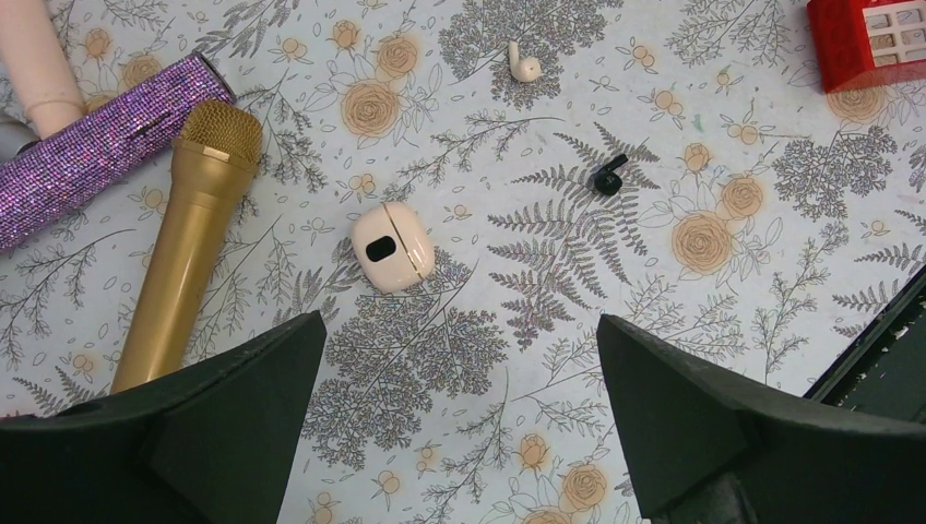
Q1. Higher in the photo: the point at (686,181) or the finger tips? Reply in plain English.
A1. The point at (686,181) is higher in the photo.

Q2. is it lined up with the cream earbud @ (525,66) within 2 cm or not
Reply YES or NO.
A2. NO.

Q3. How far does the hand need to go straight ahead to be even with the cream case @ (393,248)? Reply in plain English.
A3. The gripper's remaining advance to be level with the cream case @ (393,248) is 11.0 cm.

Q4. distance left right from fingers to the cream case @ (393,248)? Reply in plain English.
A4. The TCP must translate sideways to align with the cream case @ (393,248), by 4.1 cm to the left.

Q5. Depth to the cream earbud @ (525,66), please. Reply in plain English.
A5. The distance from the camera to the cream earbud @ (525,66) is 30.4 cm.

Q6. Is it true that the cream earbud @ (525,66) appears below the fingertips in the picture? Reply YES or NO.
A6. NO.

